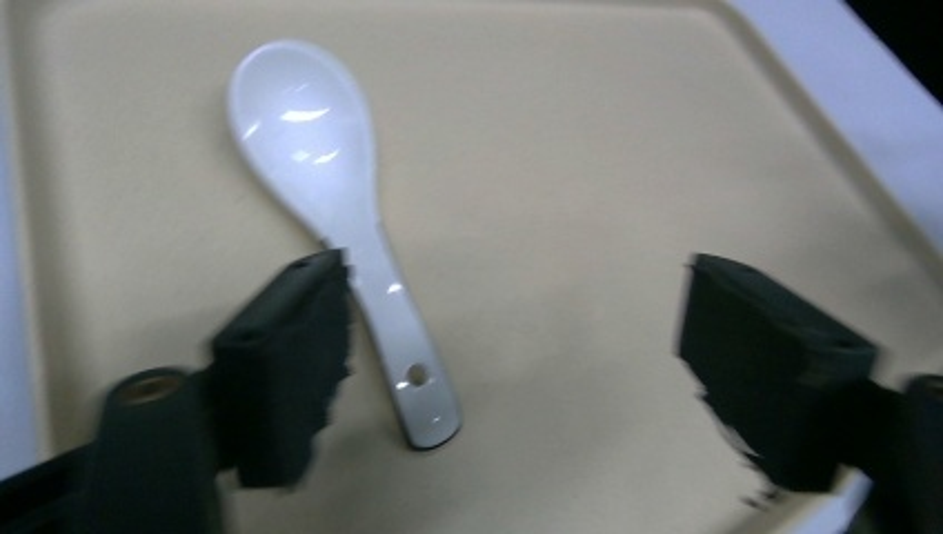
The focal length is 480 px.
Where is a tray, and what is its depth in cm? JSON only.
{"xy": [608, 139], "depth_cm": 23.1}
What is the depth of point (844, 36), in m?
0.389
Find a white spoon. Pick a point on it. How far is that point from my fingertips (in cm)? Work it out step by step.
Where the fingertips would meet: at (512, 299), depth ≈ 11.4 cm
White spoon: at (299, 114), depth ≈ 16.0 cm
Ahead = object depth − fingertip depth = 16.0 − 11.4 = 4.6 cm
Right of the fingertips ≈ -6.7 cm
Down from the fingertips ≈ -5.8 cm
Straight-line distance = √(ahead² + right² + down²) = √(4.6² + (-6.7)² + (-5.8)²) = 10.0 cm
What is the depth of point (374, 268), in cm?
15.7
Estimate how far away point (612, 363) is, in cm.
17.4
